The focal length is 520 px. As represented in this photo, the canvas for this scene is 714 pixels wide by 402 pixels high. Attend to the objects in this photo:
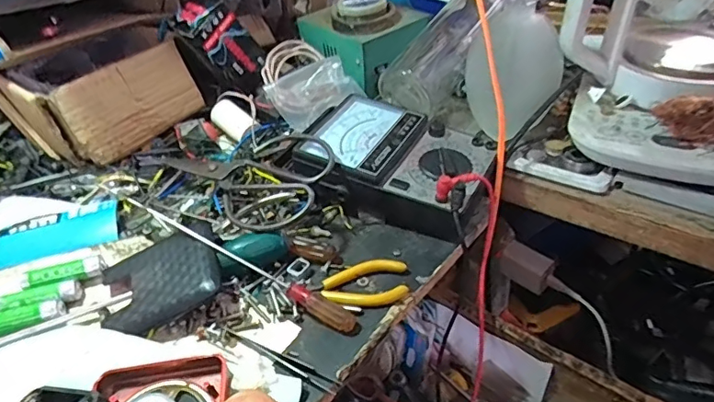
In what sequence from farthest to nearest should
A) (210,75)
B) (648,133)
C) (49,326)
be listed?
1. (210,75)
2. (648,133)
3. (49,326)

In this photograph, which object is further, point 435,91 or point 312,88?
point 435,91

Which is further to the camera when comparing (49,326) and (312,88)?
(312,88)

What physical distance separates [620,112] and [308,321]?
1.106 feet

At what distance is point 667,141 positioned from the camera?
440 mm

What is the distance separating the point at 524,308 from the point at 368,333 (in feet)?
1.469

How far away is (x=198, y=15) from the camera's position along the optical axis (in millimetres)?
533

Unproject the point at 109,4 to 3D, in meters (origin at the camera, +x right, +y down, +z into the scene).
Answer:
(-0.328, -0.261, 0.692)

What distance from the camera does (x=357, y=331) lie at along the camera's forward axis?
387mm

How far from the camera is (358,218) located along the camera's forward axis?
474mm

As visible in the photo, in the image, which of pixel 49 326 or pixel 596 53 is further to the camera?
pixel 596 53

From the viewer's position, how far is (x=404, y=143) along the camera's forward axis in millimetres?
478

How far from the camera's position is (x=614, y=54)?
19.15 inches

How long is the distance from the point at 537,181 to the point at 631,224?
86 millimetres

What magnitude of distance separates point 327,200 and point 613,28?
297 millimetres

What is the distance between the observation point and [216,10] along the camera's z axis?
0.537 m

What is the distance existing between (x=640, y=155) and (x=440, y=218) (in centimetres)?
17.2

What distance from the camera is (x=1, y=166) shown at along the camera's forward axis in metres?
0.570

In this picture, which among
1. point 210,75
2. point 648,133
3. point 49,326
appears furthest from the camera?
point 210,75

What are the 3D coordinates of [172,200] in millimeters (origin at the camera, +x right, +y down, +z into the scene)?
(-183, -1, 514)

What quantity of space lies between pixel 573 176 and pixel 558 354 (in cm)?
15.7

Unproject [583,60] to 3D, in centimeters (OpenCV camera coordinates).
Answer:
(21.1, -13.1, 49.2)

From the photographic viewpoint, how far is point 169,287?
15.67 inches
